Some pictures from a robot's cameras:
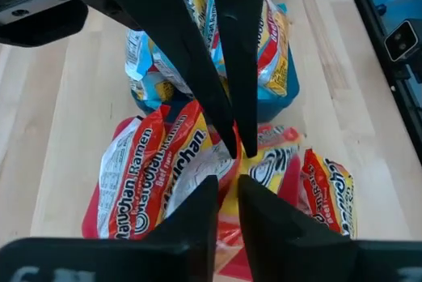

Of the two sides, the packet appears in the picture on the right.
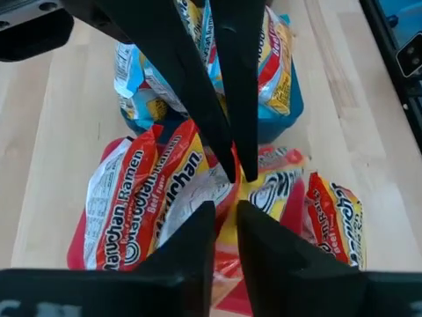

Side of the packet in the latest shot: right.
